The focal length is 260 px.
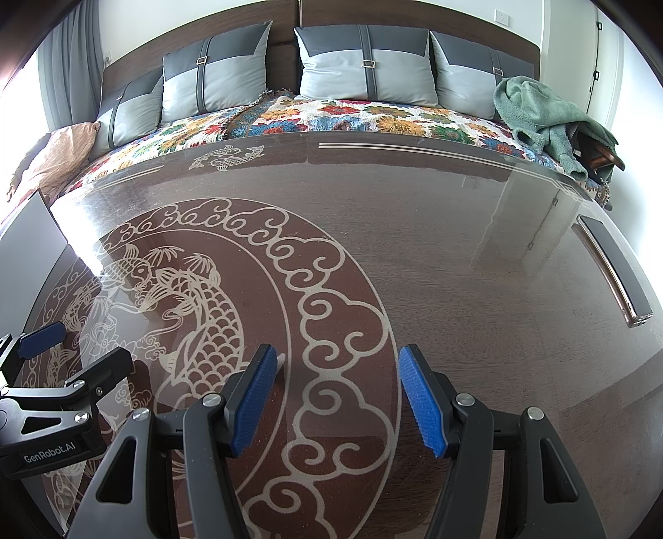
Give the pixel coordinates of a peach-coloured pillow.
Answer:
(66, 153)

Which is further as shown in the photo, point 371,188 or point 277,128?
point 277,128

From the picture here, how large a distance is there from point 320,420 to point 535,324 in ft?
0.491

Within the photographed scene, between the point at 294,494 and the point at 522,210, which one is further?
the point at 522,210

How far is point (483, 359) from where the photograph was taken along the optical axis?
12.1cm

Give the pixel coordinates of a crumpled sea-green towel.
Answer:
[534,111]

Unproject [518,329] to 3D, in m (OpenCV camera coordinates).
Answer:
(0.117, 0.029, 0.131)

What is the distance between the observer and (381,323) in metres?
0.138

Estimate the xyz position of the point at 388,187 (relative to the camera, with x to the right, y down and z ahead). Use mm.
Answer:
(50, -93, 226)

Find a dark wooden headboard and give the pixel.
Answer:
(476, 25)

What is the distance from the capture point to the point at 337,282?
15.5 cm

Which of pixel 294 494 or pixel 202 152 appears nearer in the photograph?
pixel 294 494

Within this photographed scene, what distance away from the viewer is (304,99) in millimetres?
798

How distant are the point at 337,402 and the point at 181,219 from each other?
0.688 feet

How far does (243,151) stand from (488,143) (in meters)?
0.674

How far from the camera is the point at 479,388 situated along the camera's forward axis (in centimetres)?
11.1

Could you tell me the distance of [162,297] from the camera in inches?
5.85

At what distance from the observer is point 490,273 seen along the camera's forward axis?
160mm

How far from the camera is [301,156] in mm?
274

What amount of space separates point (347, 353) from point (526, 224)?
225mm
